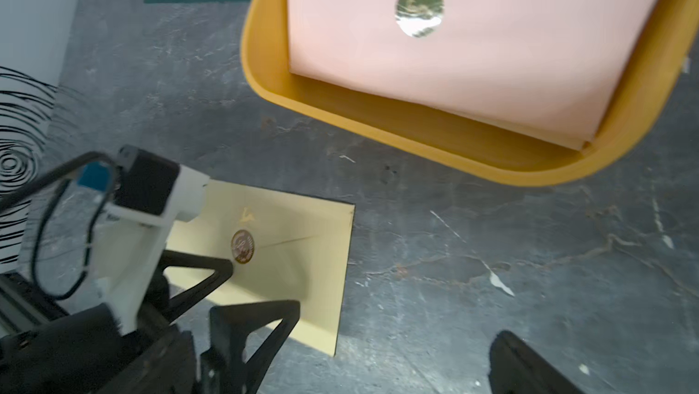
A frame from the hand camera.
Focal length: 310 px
Forward distance along the tool axis, fingertips to the cream envelope at (298, 228)?
a: 16 centimeters b: 8 centimeters
a: 16 centimeters
Sideways distance, fingertips to the cream envelope at (298, 228)?
a: right: 4 centimeters b: left: 4 centimeters
b: left: 4 centimeters
